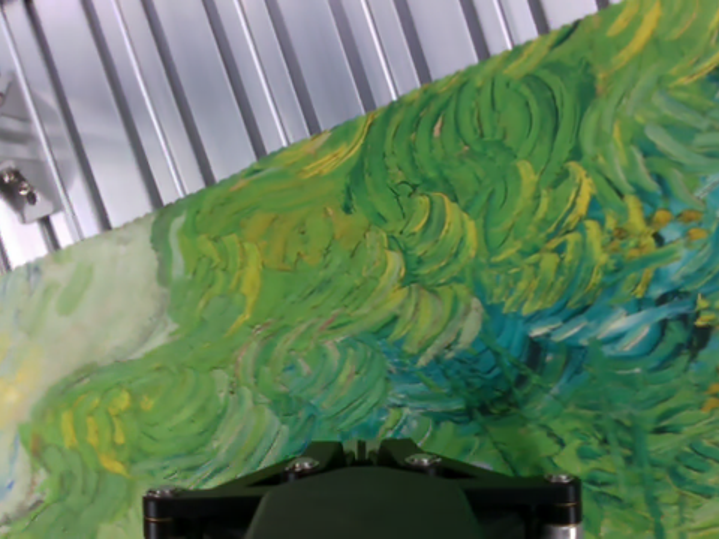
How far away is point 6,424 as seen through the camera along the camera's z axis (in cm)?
46.2

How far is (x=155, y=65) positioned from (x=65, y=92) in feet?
0.213

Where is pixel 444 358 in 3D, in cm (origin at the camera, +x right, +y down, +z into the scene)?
(5.5, 5.8, 43.7)

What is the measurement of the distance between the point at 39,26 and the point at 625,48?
0.380m

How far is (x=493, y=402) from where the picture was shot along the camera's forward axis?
17.11 inches

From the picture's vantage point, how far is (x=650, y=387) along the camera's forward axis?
1.391 feet

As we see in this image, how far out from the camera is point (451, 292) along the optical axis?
433 millimetres

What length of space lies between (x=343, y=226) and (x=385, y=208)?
3.0 cm

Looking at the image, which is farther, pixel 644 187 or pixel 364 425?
pixel 364 425

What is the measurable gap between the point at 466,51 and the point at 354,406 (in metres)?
0.239

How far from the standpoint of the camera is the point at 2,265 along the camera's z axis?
1.533 feet

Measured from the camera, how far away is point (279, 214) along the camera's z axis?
444mm

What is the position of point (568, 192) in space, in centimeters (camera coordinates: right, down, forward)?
(13.1, -4.8, 42.3)

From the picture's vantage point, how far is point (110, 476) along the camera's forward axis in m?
0.457

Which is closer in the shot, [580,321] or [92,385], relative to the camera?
[580,321]

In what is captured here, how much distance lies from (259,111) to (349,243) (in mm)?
104

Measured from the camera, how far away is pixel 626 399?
1.399 feet

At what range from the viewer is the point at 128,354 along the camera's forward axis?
1.493 ft

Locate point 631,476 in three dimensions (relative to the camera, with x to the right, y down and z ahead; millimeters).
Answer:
(173, 132, 429)

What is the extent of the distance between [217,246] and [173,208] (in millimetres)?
39

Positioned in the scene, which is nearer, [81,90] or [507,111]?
[507,111]
